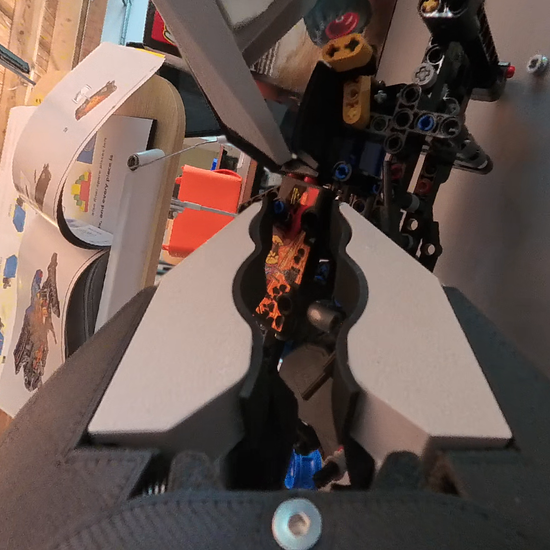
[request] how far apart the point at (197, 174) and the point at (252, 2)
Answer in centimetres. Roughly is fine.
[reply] approx. 175 centimetres
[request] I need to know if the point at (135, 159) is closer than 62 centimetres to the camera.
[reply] yes
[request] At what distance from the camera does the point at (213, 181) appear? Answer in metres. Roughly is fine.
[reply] approx. 1.80 metres
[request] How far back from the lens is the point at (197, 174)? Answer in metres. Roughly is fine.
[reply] approx. 1.79 metres
